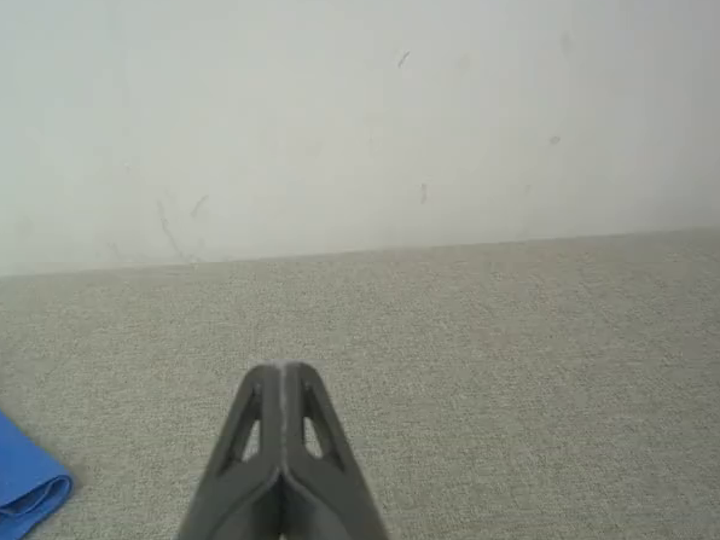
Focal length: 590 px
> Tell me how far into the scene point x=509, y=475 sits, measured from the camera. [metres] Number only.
0.271
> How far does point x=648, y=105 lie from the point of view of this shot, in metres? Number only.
0.600
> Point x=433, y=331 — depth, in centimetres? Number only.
37.0
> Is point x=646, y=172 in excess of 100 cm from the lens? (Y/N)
N.
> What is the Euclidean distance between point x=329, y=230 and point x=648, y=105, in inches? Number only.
12.9
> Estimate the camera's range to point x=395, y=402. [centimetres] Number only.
31.0
